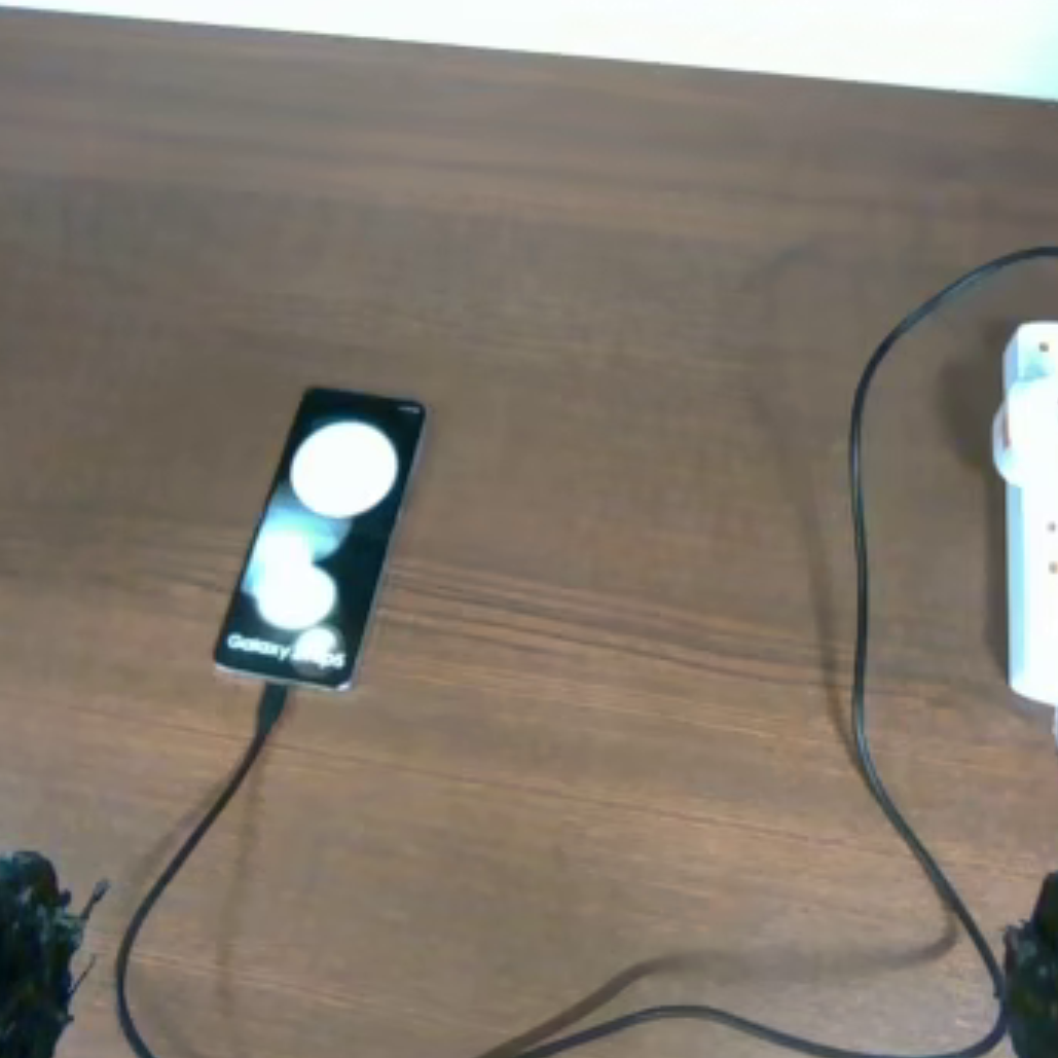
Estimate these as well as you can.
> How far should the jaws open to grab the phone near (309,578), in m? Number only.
0.069
